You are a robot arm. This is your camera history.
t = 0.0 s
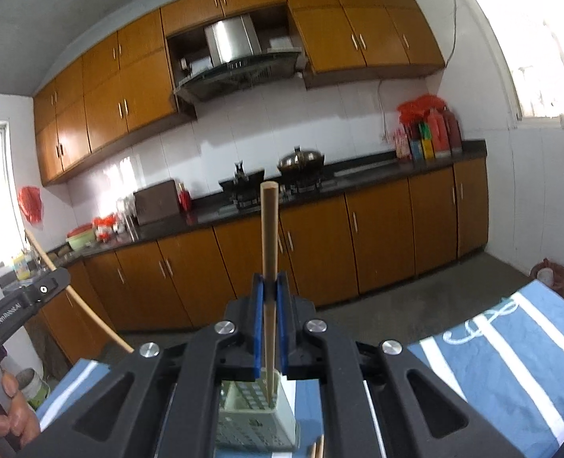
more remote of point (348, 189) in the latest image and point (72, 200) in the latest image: point (72, 200) in the latest image
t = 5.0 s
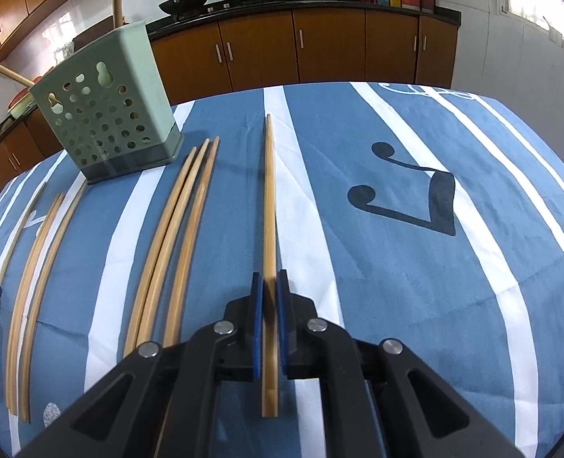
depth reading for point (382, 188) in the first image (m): 1.28
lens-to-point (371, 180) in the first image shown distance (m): 1.27
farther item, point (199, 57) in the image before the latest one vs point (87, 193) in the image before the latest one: point (87, 193) in the image before the latest one
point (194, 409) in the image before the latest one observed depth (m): 0.04
